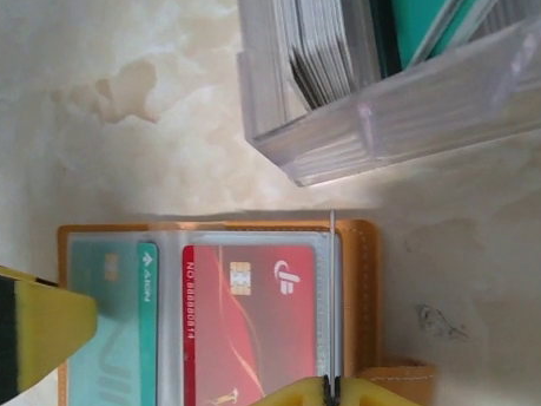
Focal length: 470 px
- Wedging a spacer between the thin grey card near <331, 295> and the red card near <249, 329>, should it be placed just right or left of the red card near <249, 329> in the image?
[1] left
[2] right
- 2
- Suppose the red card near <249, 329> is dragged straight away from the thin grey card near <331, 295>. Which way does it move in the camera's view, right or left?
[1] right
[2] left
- 2
